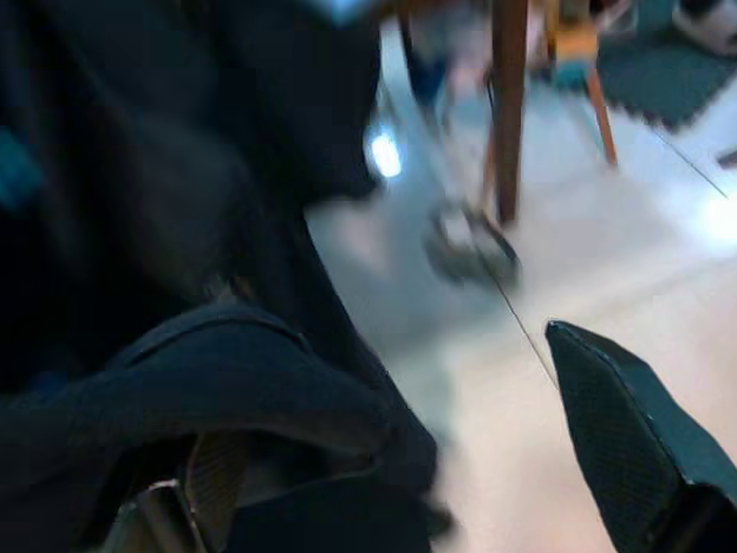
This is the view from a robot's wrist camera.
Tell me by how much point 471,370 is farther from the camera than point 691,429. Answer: 83 cm
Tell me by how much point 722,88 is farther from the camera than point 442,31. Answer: 21 cm
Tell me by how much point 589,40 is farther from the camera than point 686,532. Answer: 78 cm
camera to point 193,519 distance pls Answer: 7 cm
